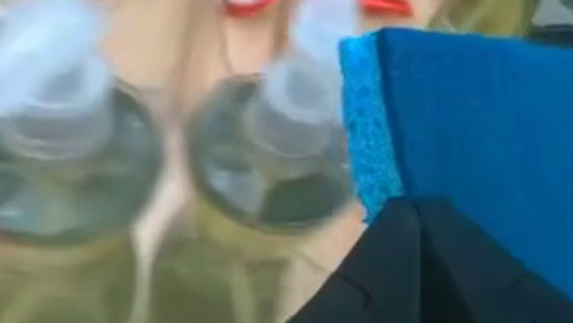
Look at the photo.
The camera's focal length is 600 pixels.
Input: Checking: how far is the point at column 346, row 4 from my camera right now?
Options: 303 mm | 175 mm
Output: 175 mm
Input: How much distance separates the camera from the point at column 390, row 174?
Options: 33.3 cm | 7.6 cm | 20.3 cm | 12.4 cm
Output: 12.4 cm
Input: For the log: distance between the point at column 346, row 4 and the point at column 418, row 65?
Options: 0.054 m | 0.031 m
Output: 0.054 m
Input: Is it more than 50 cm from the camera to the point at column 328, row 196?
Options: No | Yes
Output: No
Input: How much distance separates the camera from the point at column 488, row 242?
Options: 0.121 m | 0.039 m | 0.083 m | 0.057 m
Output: 0.083 m
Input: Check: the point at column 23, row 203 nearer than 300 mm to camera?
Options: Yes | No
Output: Yes
